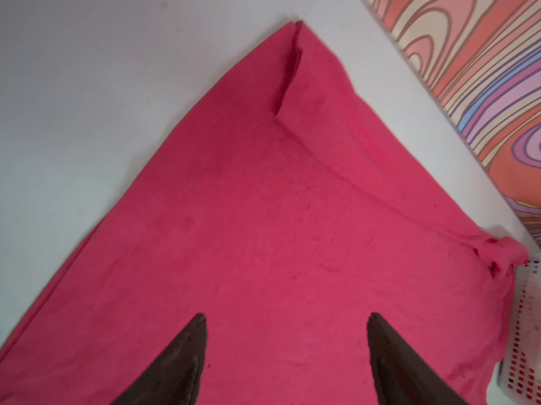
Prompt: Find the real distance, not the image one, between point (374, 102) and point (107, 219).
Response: 0.306 m

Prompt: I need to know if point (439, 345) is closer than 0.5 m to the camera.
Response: yes

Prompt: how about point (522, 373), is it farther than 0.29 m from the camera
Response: yes

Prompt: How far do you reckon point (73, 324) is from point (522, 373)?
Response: 0.703 m

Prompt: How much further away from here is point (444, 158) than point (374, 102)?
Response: 0.071 m

